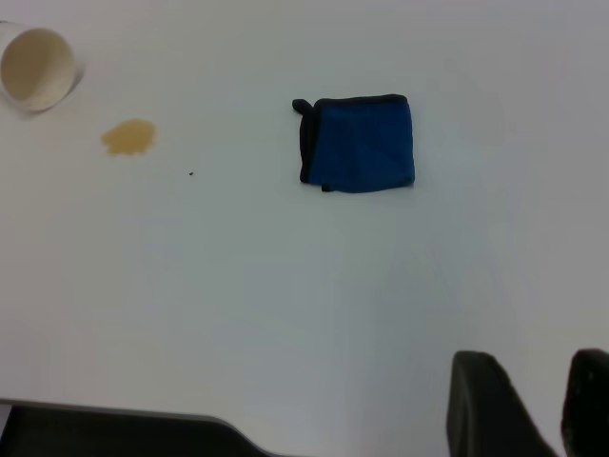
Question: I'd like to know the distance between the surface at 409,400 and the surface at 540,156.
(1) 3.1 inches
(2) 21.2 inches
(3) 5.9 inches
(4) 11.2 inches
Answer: 4

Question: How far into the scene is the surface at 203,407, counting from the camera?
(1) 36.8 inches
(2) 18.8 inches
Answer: 2

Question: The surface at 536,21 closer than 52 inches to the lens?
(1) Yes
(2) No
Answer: 1

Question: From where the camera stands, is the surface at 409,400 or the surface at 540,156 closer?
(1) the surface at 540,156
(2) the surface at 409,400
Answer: 2

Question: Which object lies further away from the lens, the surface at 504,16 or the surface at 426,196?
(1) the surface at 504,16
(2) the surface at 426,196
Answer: 1

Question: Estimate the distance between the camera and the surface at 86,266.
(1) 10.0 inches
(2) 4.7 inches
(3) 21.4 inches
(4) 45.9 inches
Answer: 3

